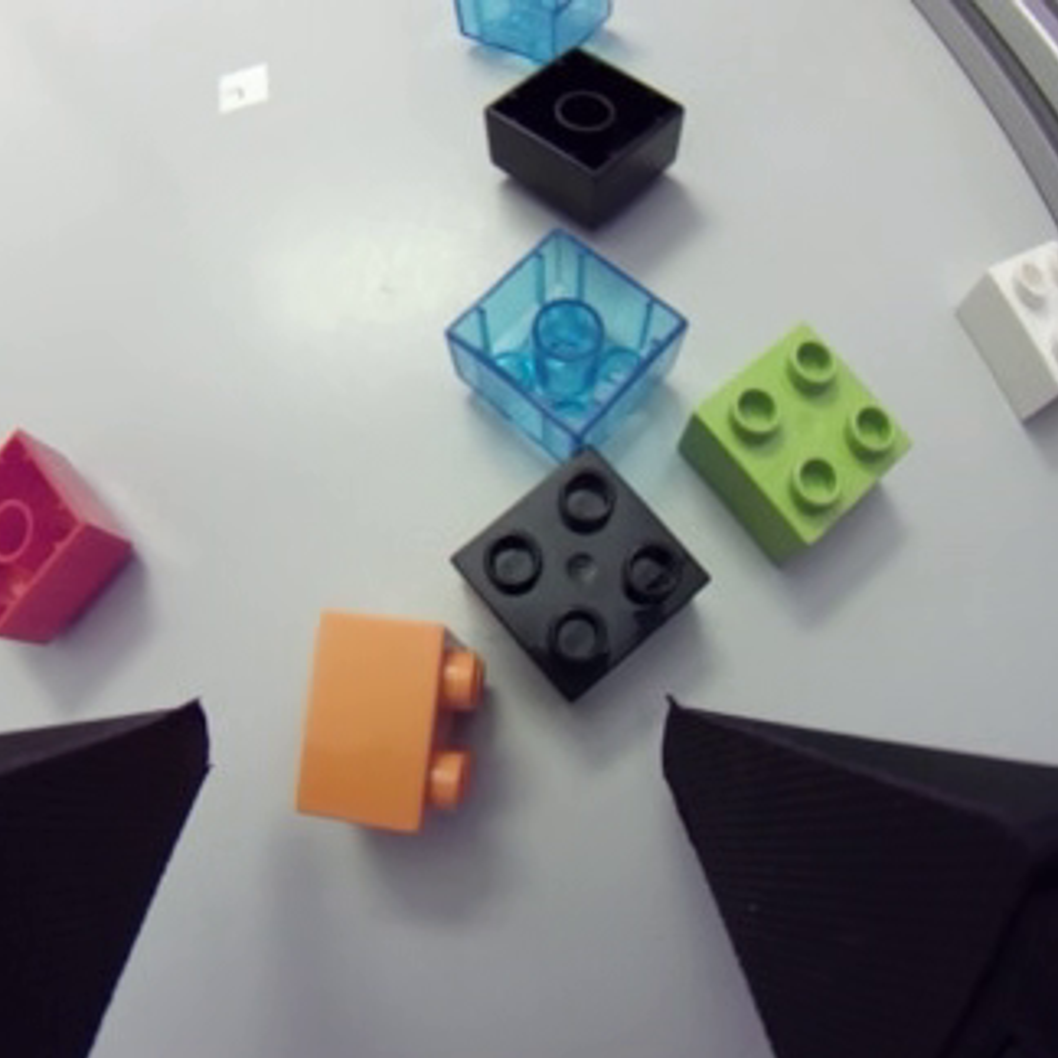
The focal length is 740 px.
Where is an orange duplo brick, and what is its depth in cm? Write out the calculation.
Position in the image: (393, 674)
Endpoints: (375, 828), (406, 621)
Apparent size = sqrt((406 - 375)^2 + (828 - 621)^2) = 209 px
Actual size ≈ 3.1 cm
Depth = focal length * actual size / apparent size = 740 * 3.1 / 209 = 11.0 cm
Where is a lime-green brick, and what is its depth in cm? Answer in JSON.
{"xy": [795, 439], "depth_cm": 11.9}
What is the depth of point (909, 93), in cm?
15.5
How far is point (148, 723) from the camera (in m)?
0.088
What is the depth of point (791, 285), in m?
0.145
